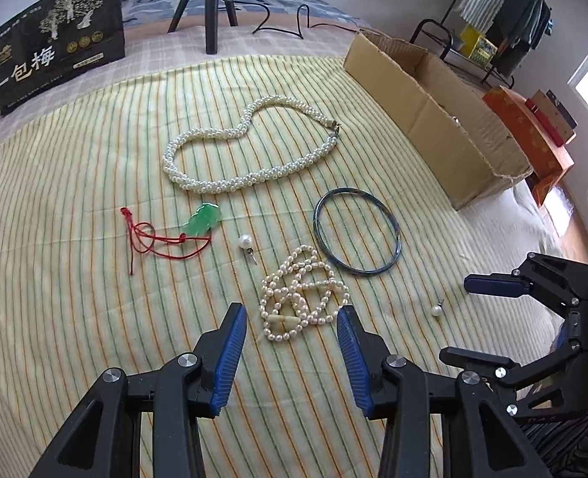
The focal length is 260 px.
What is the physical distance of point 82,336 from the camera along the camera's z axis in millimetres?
108

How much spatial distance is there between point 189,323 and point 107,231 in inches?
3.30

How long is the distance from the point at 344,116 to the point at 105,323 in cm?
27.0

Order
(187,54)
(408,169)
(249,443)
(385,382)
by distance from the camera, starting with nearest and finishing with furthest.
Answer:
(385,382)
(249,443)
(408,169)
(187,54)

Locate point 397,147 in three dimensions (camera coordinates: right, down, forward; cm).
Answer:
(10.7, -9.5, 24.1)

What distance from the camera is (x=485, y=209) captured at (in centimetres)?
24.2

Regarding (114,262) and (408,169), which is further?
(408,169)

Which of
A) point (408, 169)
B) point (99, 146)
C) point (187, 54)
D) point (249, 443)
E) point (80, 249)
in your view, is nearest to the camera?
point (249, 443)

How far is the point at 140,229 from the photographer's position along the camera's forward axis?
0.480 feet

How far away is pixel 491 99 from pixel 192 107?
1.77m

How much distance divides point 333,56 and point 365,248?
12.87 inches

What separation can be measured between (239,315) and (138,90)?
25.4 centimetres

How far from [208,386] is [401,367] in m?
0.06

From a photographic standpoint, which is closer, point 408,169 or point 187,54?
point 408,169

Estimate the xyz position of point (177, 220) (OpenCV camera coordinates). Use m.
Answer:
(-0.075, -0.012, 0.156)

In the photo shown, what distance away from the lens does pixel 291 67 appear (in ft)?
0.88

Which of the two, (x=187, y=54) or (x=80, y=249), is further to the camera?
(x=187, y=54)

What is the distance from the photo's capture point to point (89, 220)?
13.9 cm

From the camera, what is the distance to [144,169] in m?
0.17

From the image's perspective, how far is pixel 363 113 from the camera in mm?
254

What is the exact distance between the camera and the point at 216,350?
86mm

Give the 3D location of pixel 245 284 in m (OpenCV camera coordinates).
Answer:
(-0.028, 0.026, 0.149)

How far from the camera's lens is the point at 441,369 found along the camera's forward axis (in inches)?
5.89
